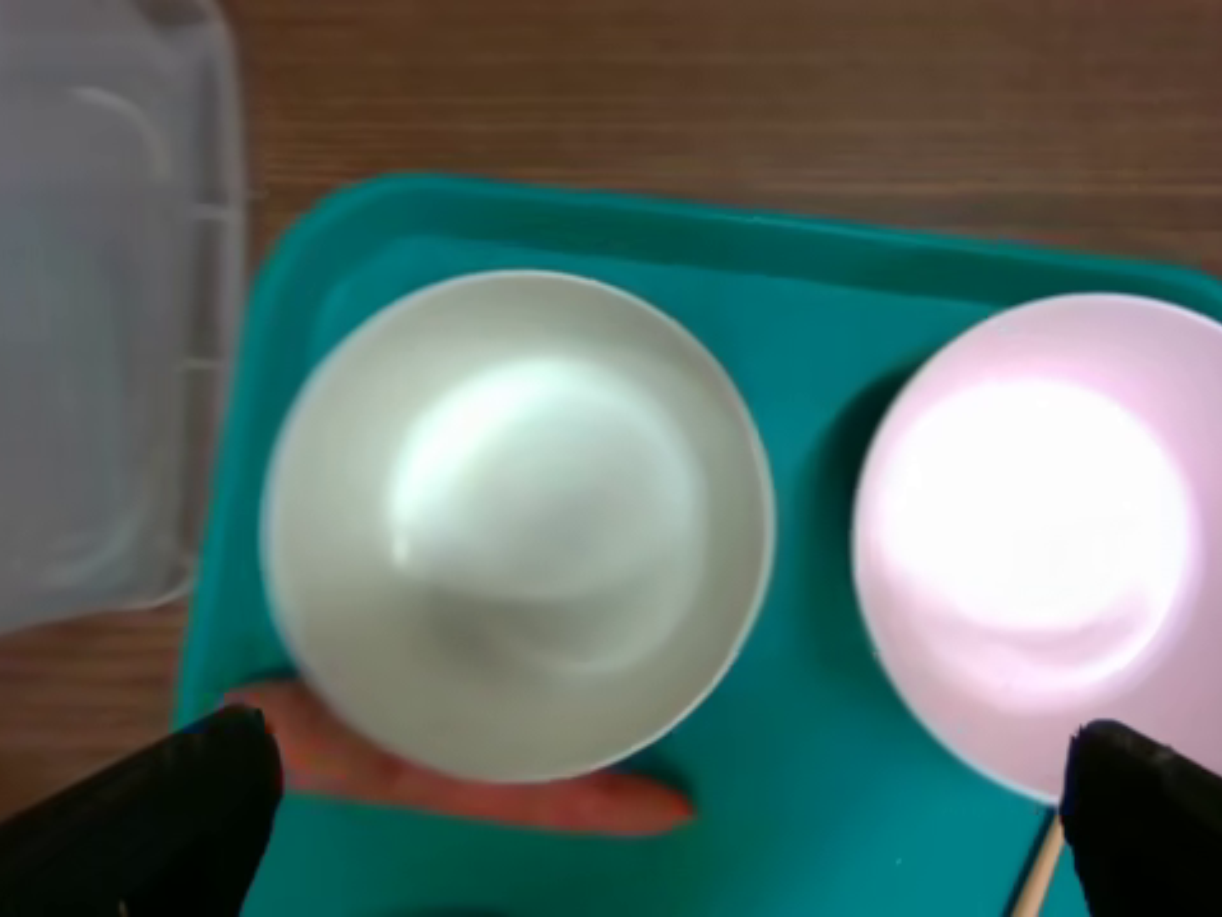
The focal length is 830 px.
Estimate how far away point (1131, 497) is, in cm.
23.6
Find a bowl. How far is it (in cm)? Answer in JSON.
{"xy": [515, 533], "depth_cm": 23.2}
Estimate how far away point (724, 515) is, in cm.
20.8
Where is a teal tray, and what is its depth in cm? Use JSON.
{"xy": [851, 826], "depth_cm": 23.0}
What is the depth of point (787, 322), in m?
0.24
